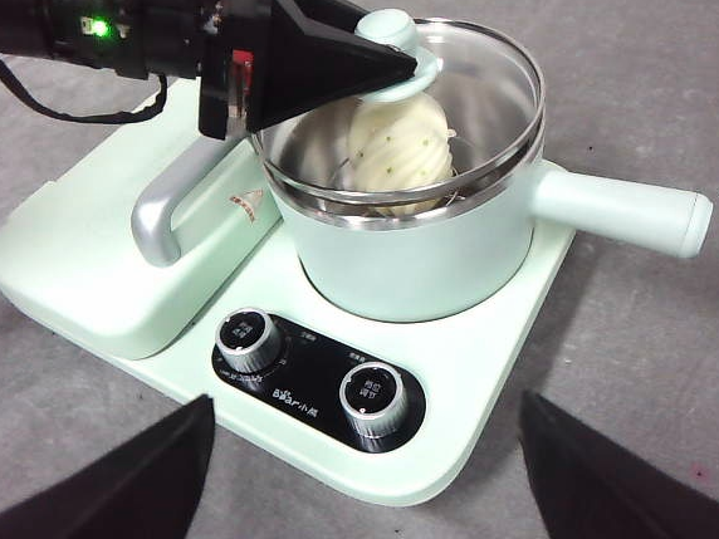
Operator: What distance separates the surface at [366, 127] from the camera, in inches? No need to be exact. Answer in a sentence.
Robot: Seen from the camera, the surface at [366, 127] lies at a depth of 13 in.
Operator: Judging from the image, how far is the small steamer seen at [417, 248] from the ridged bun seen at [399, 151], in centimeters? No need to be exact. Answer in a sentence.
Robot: The small steamer seen at [417, 248] and the ridged bun seen at [399, 151] are 7 cm apart.
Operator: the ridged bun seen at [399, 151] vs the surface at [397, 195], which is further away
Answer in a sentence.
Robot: Of the pair the ridged bun seen at [399, 151] and the surface at [397, 195], the one farther out is the ridged bun seen at [399, 151].
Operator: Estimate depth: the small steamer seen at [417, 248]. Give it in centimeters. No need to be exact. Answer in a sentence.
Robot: Looking through the camera, the small steamer seen at [417, 248] is about 28 cm away.
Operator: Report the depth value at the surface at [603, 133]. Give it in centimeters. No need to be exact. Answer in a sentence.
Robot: From where the picture was taken, the surface at [603, 133] is about 49 cm away.
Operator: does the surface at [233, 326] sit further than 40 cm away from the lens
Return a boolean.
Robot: false
